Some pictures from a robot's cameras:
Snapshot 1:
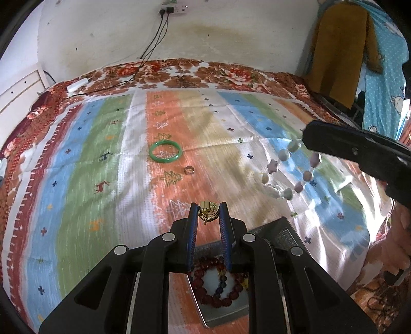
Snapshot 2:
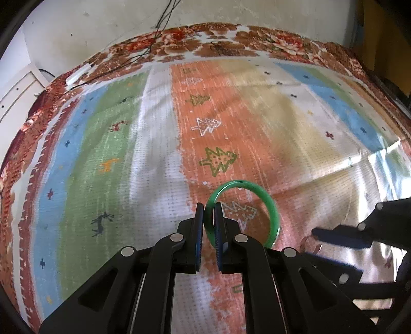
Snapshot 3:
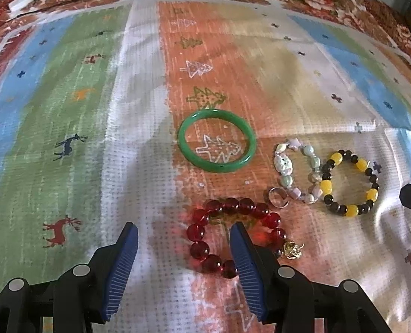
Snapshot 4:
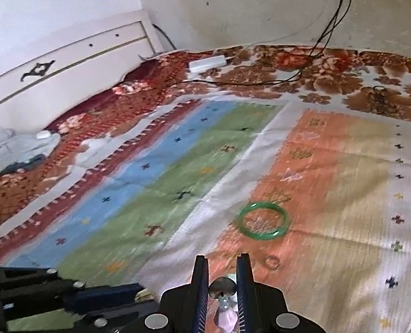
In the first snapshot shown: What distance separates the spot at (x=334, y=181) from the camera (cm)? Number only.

35.3

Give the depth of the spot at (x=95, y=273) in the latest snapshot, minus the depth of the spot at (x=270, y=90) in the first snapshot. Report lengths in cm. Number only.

-52.3

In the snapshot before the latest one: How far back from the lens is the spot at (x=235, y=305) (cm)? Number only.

14.0

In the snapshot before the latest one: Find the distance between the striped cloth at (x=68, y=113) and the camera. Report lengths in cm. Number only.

21.4

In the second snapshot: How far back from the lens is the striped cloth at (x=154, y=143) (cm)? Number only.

19.9

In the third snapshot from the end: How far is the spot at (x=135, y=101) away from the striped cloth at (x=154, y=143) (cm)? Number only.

13.8

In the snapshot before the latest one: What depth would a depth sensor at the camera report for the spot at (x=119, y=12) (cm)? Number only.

37.4

